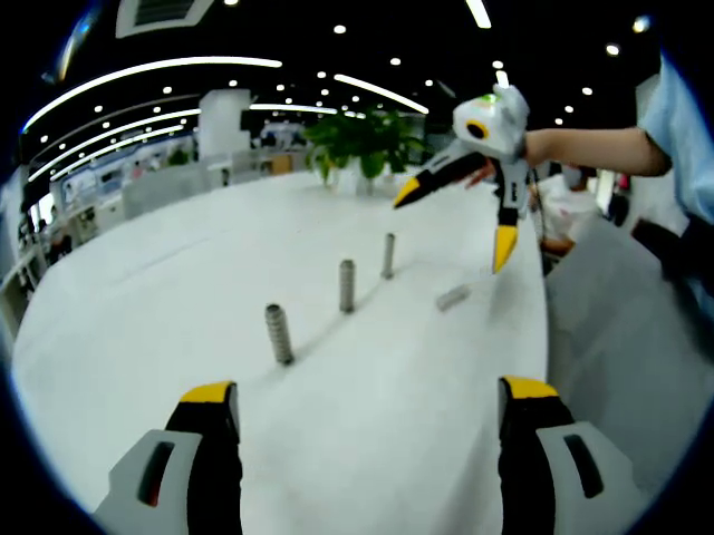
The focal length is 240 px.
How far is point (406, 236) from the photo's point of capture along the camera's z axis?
0.433 m

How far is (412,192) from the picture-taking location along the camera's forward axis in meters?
0.284

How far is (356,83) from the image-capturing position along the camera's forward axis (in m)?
3.994

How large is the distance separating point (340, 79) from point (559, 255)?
209.29 inches

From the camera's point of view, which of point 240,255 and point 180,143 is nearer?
point 240,255

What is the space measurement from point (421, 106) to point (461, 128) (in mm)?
5930

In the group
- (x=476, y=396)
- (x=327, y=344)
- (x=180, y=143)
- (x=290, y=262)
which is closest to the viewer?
(x=476, y=396)

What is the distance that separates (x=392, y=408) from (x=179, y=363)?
0.193m

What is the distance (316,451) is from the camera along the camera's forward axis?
119 millimetres

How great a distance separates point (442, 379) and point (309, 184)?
86.1 cm

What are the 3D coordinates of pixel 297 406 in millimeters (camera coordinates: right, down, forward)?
(-49, 98, 148)

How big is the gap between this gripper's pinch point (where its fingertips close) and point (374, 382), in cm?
6.3

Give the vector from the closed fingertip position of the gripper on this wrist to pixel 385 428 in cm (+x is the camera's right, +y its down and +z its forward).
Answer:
(1.1, 4.9, 2.2)

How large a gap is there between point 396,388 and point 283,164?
399.9cm

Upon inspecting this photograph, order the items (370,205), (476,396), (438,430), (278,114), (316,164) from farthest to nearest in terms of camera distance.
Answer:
1. (278,114)
2. (316,164)
3. (370,205)
4. (476,396)
5. (438,430)

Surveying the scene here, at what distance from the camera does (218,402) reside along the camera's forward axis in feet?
0.235

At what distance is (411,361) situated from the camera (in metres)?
0.191

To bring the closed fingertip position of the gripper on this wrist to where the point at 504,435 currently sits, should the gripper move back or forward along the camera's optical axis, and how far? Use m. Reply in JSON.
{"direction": "back", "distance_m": 0.054}

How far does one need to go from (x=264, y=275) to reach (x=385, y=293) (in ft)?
0.521

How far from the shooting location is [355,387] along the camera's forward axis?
16.7 cm

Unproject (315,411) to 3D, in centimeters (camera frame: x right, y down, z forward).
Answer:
(-3.5, 10.0, 14.6)

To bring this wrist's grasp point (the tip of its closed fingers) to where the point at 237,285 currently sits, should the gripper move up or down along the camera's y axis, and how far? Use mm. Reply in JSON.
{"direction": "up", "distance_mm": 42}

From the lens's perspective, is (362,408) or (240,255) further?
(240,255)

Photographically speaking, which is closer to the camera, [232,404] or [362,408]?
[232,404]

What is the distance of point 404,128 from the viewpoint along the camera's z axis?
1.961 ft

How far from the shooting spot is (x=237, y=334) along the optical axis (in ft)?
0.664

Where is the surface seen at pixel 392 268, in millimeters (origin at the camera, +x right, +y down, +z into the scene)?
(39, -6, 328)
